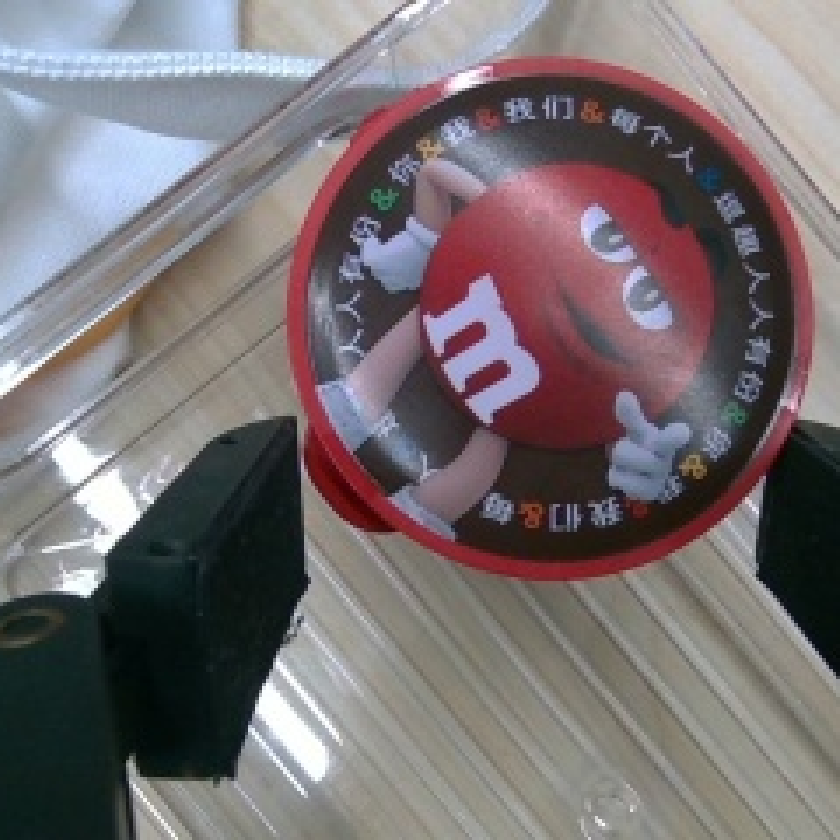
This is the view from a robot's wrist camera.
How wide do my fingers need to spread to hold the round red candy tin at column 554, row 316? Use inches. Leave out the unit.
2.1
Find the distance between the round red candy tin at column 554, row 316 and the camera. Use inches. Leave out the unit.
3.0
